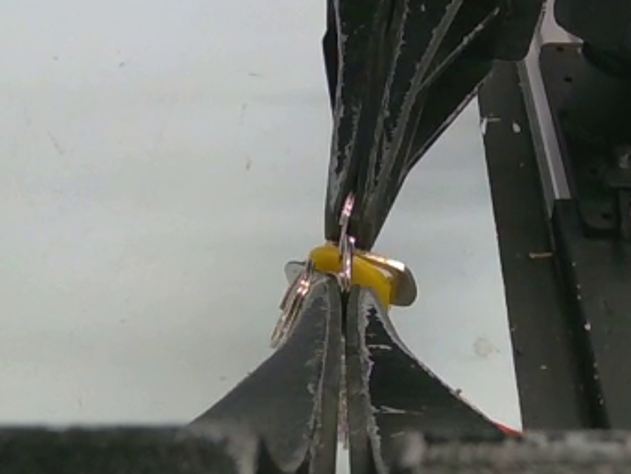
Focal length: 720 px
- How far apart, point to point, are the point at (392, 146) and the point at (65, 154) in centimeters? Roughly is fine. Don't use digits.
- Forty centimetres.
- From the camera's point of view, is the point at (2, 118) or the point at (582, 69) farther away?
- The point at (2, 118).
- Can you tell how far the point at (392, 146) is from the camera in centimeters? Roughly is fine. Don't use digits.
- Seventeen centimetres.
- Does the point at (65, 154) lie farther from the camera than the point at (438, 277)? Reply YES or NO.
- YES.
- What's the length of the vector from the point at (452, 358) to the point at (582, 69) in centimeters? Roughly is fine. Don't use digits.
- Twenty-one centimetres.
